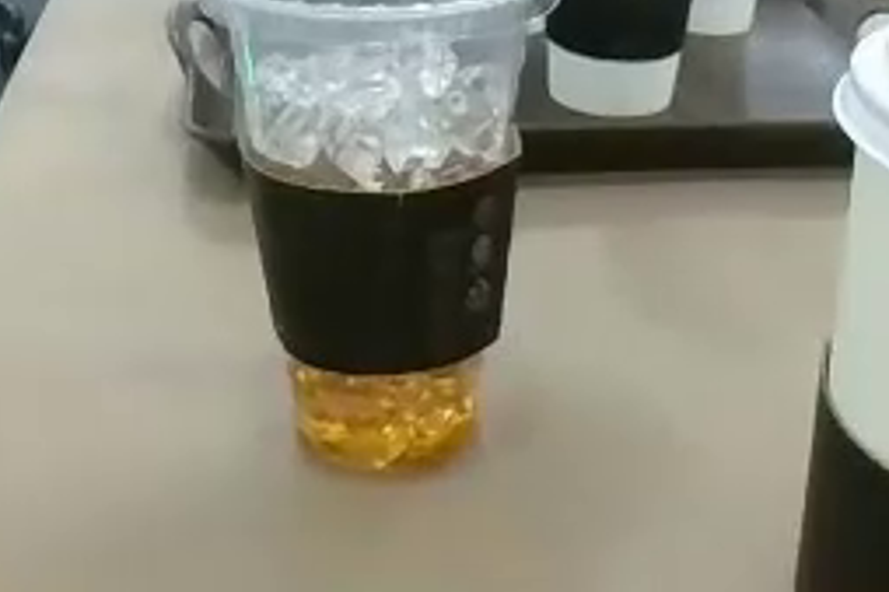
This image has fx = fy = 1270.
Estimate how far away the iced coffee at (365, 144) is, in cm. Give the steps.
Physical size ≈ 7.5 cm
Endpoints: (233, 122), (513, 169)
Size in the image = √((513 − 233)² + (169 − 122)²) = 284 px
Depth = focal length × physical size ÷ size in the image = 1270 × 7.5 ÷ 284 = 33.5 cm
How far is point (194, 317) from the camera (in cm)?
44.5
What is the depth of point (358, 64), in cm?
29.4
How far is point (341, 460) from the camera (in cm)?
37.7
